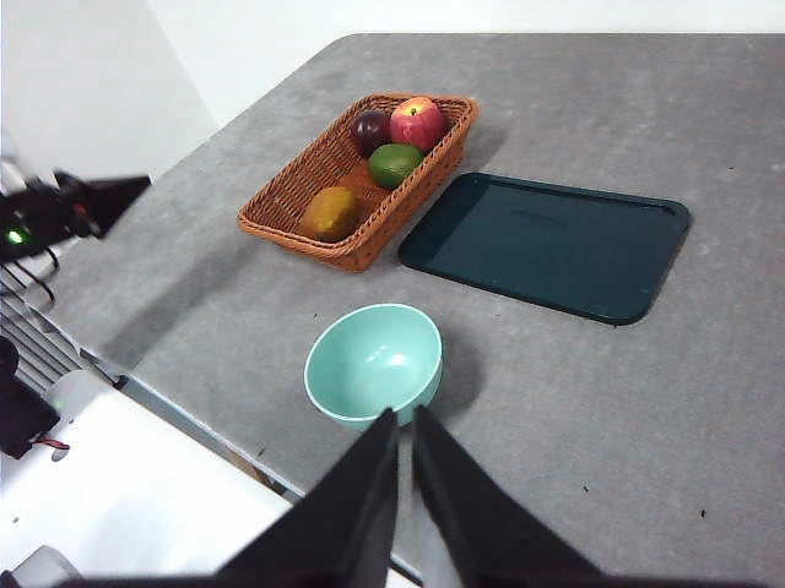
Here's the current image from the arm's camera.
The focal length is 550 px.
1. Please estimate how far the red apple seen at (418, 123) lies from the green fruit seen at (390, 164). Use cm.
around 6.5cm
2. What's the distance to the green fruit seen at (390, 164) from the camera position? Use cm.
around 65.3cm
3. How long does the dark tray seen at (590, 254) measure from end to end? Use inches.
around 10.5in
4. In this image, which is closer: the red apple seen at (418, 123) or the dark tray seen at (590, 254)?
the dark tray
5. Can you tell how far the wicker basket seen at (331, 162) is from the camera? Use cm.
around 73.0cm
